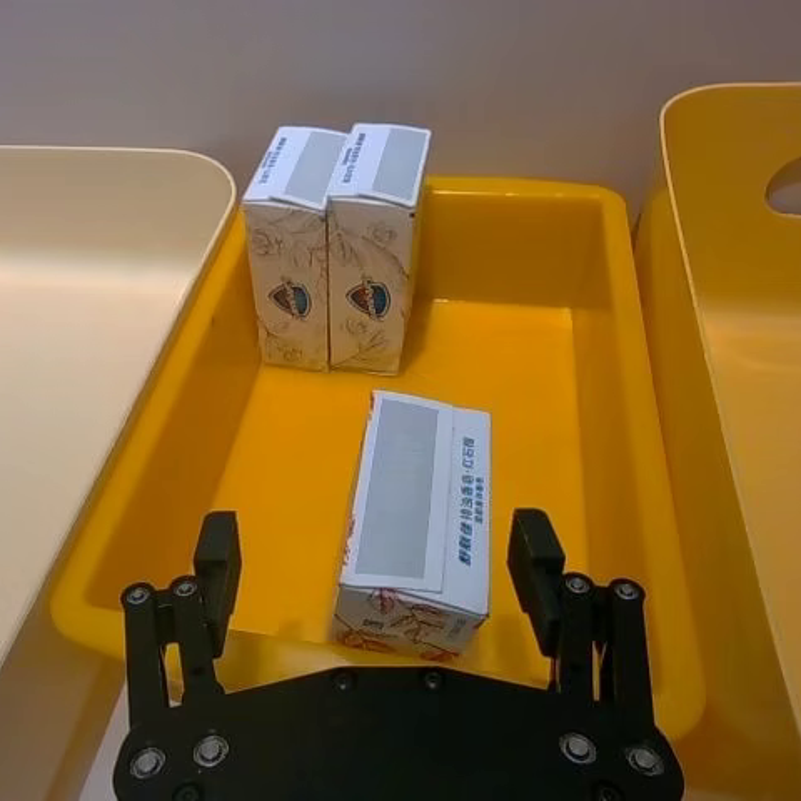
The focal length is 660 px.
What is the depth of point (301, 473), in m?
0.299
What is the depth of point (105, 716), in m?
0.236
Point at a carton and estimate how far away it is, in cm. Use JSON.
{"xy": [411, 596], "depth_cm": 15.1}
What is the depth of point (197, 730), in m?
0.112
